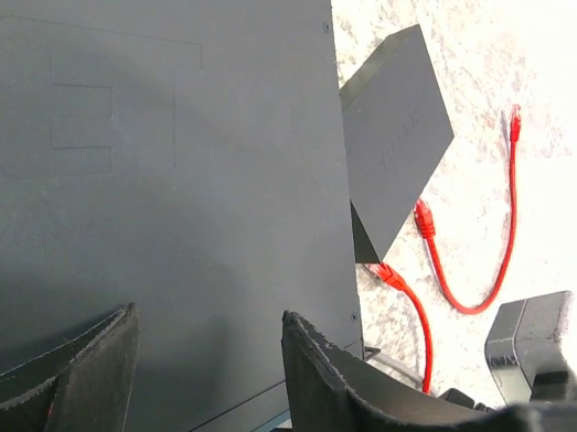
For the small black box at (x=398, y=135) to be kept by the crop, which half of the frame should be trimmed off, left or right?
left
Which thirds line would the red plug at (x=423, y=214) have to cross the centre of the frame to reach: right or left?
left
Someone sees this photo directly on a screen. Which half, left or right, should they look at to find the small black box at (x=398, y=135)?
right
